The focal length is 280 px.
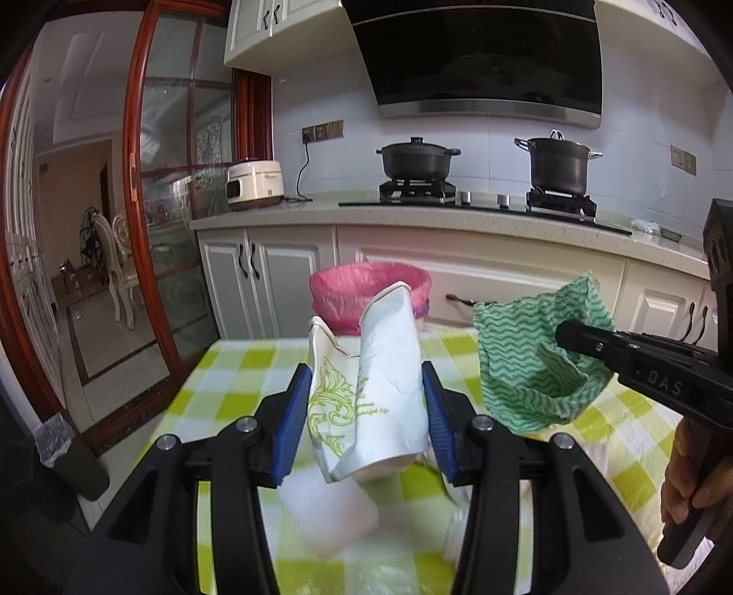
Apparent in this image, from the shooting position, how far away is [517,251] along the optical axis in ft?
1.777

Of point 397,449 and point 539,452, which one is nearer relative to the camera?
point 539,452

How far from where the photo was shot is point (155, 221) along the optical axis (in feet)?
3.340

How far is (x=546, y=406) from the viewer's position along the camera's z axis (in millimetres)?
143

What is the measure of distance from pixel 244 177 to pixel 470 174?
0.972 metres

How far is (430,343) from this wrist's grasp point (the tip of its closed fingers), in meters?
0.353

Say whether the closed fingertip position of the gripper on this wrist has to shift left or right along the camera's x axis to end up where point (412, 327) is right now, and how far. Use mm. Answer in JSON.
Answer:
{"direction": "right", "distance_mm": 22}

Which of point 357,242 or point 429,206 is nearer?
point 429,206

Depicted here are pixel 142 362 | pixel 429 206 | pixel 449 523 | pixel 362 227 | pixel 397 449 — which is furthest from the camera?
pixel 142 362

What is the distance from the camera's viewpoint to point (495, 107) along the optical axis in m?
0.784

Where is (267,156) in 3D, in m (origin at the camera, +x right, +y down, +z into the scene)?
(-0.562, -0.831, 1.399)

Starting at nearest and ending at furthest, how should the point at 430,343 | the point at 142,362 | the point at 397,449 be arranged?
the point at 397,449
the point at 430,343
the point at 142,362

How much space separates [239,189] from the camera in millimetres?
1102

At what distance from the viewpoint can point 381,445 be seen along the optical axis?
85 mm

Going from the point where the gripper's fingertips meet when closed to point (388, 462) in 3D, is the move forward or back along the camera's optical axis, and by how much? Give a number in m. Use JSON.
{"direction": "back", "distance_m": 0.044}

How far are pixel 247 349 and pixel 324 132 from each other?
3.977 feet

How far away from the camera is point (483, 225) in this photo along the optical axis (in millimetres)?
538

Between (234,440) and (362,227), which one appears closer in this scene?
(234,440)

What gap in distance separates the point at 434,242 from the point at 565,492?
623 mm

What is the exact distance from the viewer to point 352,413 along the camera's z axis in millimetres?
100

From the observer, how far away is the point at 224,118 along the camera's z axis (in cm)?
119.6

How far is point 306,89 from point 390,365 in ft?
5.271

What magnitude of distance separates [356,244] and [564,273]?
0.518 meters

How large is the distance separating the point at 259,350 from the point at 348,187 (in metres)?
1.056

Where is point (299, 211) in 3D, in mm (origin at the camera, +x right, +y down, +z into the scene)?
(-183, -251, 746)

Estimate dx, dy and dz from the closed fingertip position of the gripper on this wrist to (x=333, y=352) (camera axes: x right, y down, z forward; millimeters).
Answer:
(-15, -10, 3)

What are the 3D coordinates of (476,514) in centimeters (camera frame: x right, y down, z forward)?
(2.4, 4.6, 4.5)
